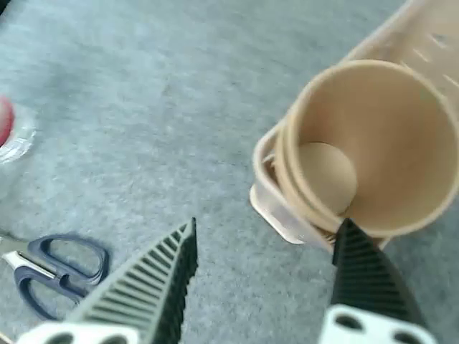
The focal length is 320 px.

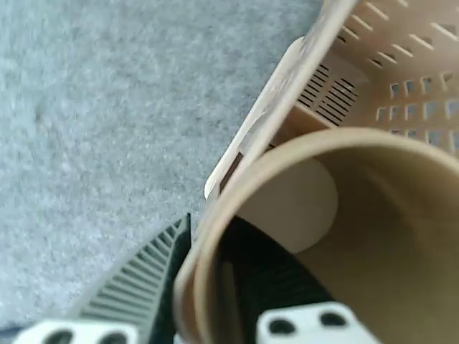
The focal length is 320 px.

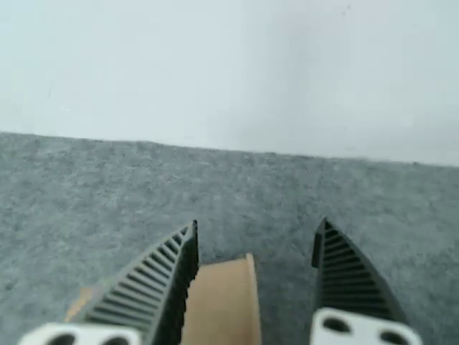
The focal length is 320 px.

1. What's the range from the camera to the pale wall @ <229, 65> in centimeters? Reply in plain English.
The pale wall @ <229, 65> sits 20.3 centimeters from the camera.
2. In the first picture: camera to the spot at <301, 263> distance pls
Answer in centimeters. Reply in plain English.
Relative to the camera, the spot at <301, 263> sits at a depth of 29.0 centimeters.
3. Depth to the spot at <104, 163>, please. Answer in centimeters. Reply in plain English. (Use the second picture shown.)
The camera sees the spot at <104, 163> at a depth of 26.8 centimeters.
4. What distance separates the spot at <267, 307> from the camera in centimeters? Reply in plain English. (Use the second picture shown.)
The spot at <267, 307> lies at roughly 8.3 centimeters from the camera.
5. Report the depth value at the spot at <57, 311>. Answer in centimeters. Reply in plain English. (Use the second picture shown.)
The depth at the spot at <57, 311> is 30.3 centimeters.
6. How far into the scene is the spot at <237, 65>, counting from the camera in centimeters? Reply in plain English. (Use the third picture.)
The depth of the spot at <237, 65> is 20.2 centimeters.
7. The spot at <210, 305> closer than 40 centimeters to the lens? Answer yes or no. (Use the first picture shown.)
yes
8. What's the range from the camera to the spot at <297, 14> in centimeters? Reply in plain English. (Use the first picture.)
The spot at <297, 14> lies at roughly 31.4 centimeters from the camera.
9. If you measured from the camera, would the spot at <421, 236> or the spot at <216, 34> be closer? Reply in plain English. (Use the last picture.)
Looking at the spot at <421, 236> and the spot at <216, 34>, the camera sits closer to the spot at <216, 34>.
